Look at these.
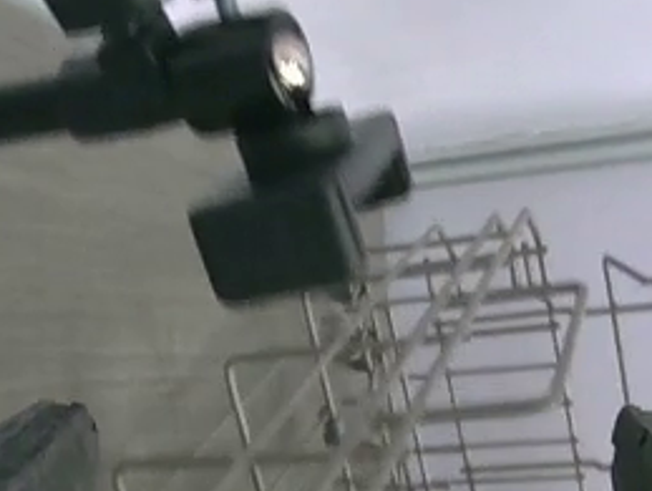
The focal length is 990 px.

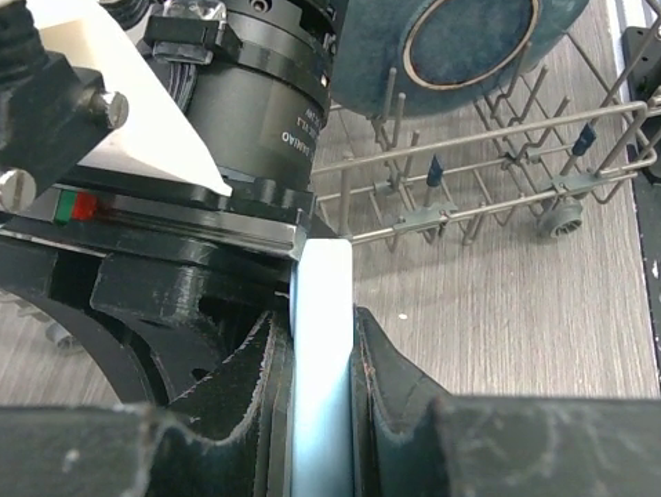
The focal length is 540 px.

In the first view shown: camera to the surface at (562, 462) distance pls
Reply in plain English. Close to 81 cm.
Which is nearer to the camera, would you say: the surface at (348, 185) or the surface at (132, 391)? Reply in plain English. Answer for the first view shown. The surface at (348, 185) is the nearer one.
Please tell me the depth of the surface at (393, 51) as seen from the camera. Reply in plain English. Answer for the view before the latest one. Depth: 65 cm.
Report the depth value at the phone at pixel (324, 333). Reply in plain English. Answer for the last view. Approximately 10 cm.
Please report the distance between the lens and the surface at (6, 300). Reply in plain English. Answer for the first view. 40 cm or so.
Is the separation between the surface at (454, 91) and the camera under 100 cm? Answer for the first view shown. yes
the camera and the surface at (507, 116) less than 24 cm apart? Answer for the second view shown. no
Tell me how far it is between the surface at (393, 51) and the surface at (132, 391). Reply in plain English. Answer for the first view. Just about 30 cm.
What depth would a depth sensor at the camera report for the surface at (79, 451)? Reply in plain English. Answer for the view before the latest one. 15 cm from the camera.
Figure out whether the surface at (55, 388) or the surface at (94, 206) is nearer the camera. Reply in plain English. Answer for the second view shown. It looks like the surface at (94, 206) is nearer.
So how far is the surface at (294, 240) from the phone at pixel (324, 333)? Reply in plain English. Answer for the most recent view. My estimate is 2 cm.
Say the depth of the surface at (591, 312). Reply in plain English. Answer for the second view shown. Somewhere near 41 cm.
